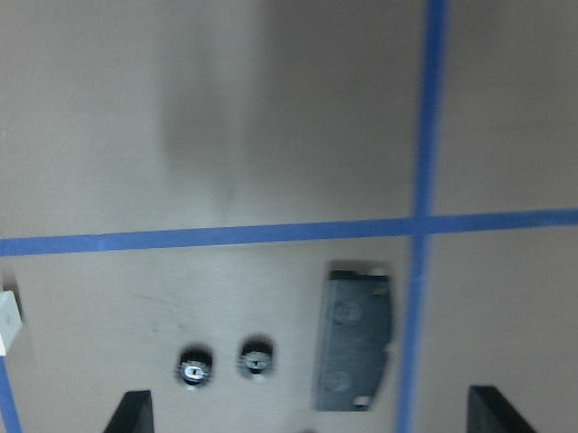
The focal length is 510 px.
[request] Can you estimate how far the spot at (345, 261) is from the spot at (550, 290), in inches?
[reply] They're about 4.7 inches apart.
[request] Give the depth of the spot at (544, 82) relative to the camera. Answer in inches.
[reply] Around 10.1 inches.
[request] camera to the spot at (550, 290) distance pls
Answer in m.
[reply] 0.299 meters or so.
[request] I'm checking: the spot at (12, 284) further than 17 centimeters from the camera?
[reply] Yes.
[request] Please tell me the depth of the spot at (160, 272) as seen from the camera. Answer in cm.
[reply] It's about 27.8 centimeters away.
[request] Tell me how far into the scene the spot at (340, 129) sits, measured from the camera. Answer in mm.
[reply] It's 257 millimeters away.
